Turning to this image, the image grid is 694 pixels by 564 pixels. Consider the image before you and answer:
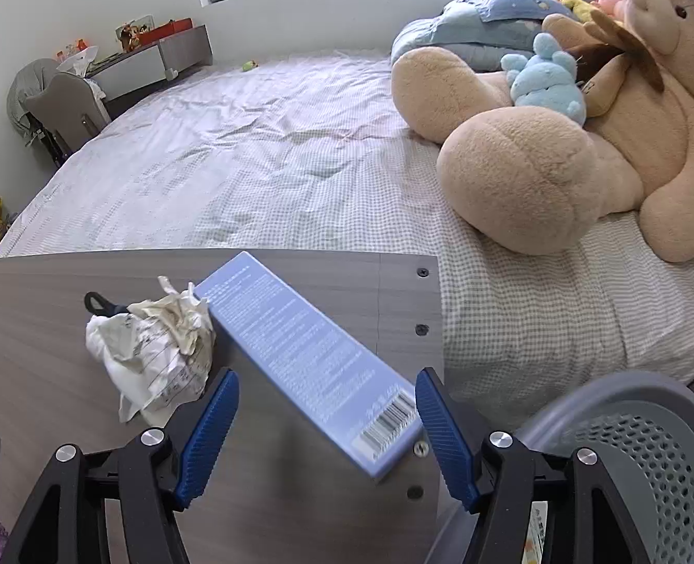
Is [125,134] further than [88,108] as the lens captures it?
No

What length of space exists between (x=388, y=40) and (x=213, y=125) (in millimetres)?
1045

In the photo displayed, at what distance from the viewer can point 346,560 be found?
0.112m

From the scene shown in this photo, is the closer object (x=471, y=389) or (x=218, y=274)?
(x=218, y=274)

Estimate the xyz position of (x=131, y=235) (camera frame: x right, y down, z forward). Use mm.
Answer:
(-350, -82, 432)

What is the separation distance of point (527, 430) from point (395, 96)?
0.576 m

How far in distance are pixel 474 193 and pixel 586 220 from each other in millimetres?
122

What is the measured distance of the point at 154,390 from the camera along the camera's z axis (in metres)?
0.137

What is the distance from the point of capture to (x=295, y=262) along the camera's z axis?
233mm

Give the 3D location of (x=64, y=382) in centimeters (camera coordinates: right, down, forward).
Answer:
(-22.8, 7.9, 17.2)

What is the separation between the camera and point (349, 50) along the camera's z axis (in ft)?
3.903

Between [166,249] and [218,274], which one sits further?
[166,249]

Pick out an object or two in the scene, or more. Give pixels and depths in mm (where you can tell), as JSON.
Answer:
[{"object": "grey perforated bin", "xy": [657, 460]}, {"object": "long light-blue carton", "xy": [305, 357], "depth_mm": 151}, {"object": "grey wooden table", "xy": [41, 310]}]

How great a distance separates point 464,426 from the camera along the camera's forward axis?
80 mm

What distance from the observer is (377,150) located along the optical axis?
533mm

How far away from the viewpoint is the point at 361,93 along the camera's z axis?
0.763 metres

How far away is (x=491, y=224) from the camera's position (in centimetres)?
31.1

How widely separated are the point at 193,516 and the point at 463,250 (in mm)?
376
